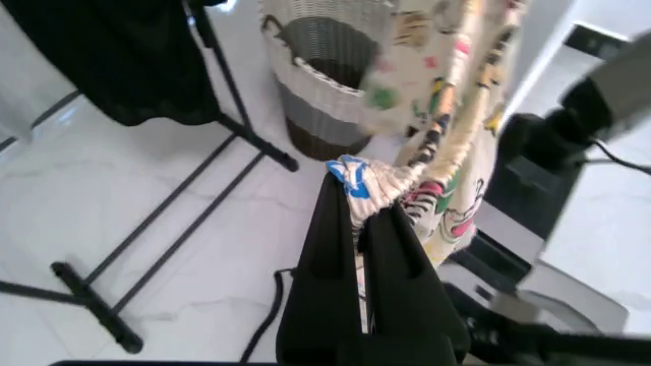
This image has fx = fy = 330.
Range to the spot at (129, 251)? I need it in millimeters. 1052 millimeters
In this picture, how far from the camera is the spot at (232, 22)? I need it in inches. 59.4 inches
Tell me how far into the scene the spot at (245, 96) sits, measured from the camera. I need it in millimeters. 1316 millimeters
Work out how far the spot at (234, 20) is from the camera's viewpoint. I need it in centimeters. 151.1 centimeters
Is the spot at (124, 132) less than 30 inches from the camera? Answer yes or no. no
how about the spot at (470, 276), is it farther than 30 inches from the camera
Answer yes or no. no
